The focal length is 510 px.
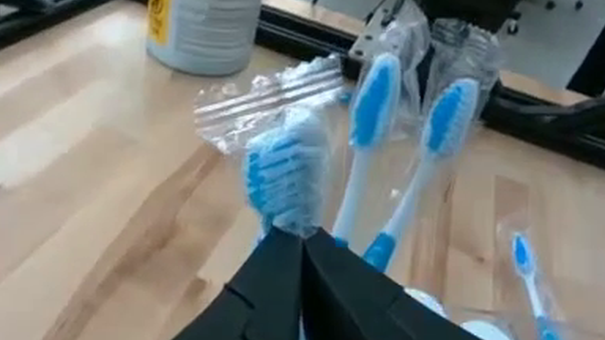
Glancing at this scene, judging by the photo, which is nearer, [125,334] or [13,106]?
[125,334]

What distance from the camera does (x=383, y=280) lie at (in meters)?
0.081

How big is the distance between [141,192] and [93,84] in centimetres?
14.4

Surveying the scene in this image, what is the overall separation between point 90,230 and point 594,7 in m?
4.943

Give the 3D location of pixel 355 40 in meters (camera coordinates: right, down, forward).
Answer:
(0.059, -0.150, 0.594)

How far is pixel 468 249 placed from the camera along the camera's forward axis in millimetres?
382

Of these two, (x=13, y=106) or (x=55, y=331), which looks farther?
(x=13, y=106)

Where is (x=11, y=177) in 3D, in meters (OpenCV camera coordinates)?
(-0.193, 0.005, 0.320)

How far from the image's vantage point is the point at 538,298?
356 mm

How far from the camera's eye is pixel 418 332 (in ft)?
0.213

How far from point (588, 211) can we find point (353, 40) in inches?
11.56

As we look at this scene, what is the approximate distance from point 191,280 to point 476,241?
0.706 ft

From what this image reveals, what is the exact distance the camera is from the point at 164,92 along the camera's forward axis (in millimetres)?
445

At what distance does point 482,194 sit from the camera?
44.2 centimetres

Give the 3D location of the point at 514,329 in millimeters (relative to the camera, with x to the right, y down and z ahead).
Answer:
(130, 99, 331)

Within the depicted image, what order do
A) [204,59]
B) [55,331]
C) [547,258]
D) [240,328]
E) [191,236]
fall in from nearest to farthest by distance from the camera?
[240,328], [55,331], [191,236], [547,258], [204,59]

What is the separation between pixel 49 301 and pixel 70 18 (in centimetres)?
35.7

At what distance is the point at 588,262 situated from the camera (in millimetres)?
406

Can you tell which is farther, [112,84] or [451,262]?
[112,84]

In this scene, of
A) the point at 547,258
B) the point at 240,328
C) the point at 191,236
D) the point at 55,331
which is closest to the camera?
the point at 240,328

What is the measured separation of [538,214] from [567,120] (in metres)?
0.130

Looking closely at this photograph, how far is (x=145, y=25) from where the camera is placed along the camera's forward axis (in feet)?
1.760

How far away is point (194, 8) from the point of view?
44.2 centimetres
